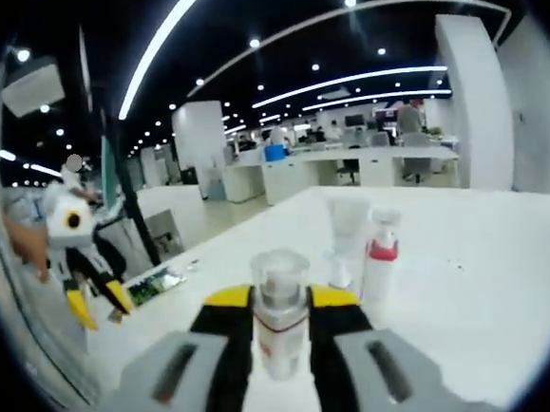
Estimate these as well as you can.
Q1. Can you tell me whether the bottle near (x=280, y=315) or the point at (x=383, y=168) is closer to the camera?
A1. bottle near (x=280, y=315)

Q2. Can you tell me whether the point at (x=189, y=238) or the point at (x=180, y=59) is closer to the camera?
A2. point at (x=189, y=238)

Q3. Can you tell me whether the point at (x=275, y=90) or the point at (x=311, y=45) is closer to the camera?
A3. point at (x=311, y=45)

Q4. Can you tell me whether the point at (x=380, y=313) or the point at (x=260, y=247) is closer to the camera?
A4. point at (x=380, y=313)

